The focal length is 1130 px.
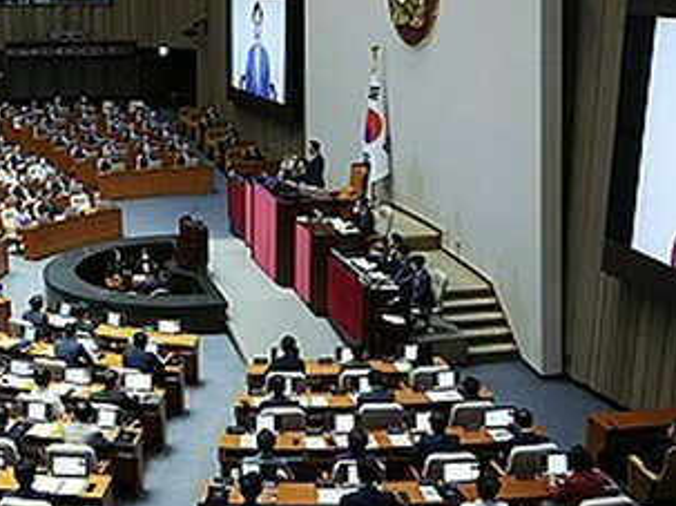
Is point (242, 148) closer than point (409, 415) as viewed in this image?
No

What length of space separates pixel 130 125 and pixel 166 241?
1168 cm

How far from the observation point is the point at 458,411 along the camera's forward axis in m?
11.6

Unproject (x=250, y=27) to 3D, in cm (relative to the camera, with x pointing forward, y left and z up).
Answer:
(2958, 228, 586)

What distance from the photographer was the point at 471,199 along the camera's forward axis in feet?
56.2

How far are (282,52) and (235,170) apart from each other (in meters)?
3.43

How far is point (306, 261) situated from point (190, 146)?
587 inches

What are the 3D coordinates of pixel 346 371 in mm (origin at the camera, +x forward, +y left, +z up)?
(13268, -96, -1378)

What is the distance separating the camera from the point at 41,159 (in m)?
27.9

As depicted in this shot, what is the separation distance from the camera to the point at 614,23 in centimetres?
1382

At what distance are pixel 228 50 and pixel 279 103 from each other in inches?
228

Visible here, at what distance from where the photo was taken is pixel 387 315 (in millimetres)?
14983

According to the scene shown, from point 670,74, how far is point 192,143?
73.9 feet

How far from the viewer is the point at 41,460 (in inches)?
423

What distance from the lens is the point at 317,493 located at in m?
9.75

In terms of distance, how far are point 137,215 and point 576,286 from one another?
1303 cm

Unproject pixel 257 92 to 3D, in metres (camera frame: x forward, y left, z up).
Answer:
(28.78, 2.05, 4.07)

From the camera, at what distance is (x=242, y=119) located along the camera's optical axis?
3297 cm

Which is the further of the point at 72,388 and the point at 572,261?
the point at 572,261

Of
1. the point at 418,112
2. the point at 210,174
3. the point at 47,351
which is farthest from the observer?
the point at 210,174

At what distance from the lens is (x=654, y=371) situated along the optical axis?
1338cm

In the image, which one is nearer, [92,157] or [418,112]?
[418,112]

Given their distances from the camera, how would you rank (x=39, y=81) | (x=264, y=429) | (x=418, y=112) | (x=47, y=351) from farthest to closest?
(x=39, y=81)
(x=418, y=112)
(x=47, y=351)
(x=264, y=429)
